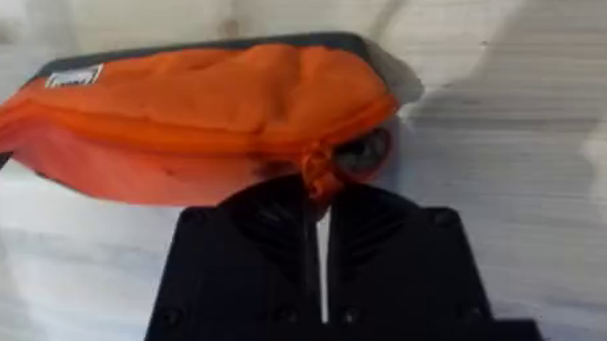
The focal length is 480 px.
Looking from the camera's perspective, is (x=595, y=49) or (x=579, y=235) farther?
(x=579, y=235)

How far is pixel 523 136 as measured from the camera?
8.98 inches

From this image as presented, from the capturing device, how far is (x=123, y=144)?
0.202 metres

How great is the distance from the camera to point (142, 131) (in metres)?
0.199

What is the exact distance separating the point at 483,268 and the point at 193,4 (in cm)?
21.3

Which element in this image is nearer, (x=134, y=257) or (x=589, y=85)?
(x=589, y=85)

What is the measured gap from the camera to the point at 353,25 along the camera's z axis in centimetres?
24.0

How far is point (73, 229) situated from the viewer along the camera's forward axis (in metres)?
0.349

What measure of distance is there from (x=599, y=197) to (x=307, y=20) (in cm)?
16.6

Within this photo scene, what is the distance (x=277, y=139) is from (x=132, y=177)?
71 millimetres

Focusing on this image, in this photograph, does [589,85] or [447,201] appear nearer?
[589,85]

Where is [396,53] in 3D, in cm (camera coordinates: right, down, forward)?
(4.6, -5.8, 23.7)

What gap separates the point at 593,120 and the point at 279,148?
0.474 feet

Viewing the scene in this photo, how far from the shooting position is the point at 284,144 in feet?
0.610

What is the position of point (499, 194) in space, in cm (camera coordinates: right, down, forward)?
(9.8, 1.2, 24.0)

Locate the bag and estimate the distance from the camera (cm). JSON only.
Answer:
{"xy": [184, 119], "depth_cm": 19.6}

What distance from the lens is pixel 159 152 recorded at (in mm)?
198

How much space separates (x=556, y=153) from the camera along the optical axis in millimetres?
225
